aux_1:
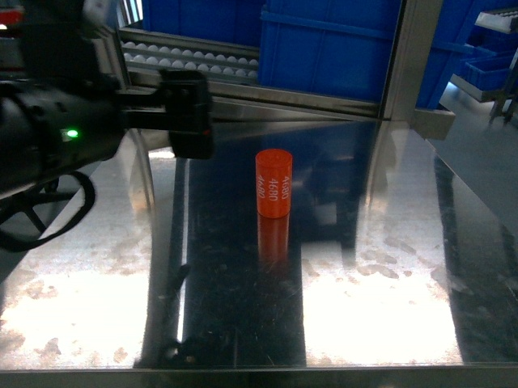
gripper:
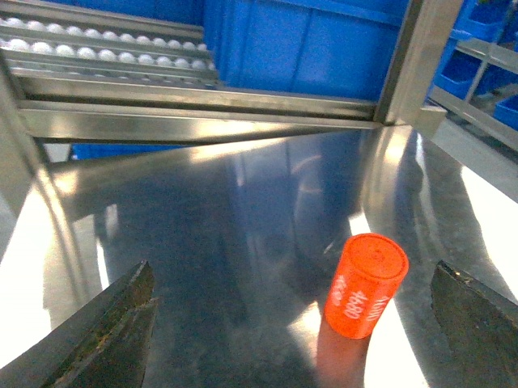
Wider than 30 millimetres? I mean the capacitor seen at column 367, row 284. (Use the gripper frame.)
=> yes
